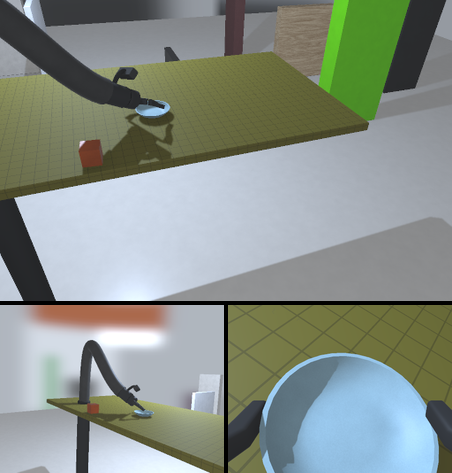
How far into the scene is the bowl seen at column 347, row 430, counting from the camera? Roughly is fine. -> Approximately 14 cm
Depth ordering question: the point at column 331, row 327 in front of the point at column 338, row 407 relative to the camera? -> No
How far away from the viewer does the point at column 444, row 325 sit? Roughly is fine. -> Approximately 23 cm
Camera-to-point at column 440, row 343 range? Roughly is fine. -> Approximately 21 cm
